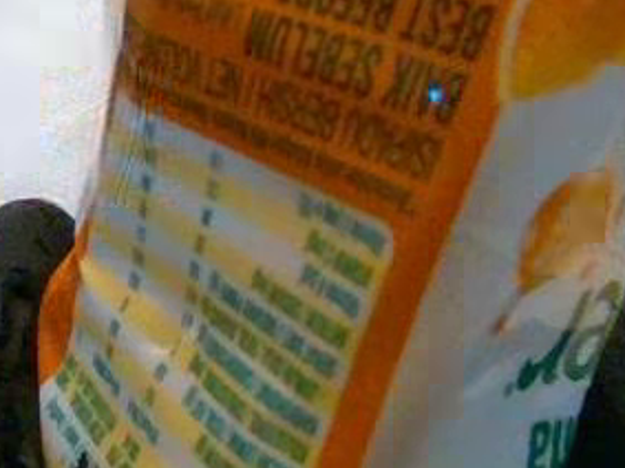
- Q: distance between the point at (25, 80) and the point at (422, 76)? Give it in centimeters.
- Around 39.7 centimeters, point to point.
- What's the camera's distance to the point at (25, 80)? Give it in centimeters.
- It's roughly 42.1 centimeters from the lens.
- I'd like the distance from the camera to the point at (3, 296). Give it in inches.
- Around 2.7 inches.
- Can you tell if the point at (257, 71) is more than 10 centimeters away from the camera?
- No.
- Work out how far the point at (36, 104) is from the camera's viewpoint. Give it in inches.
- Around 16.0 inches.
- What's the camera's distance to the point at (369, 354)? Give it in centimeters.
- 5.7 centimeters or so.
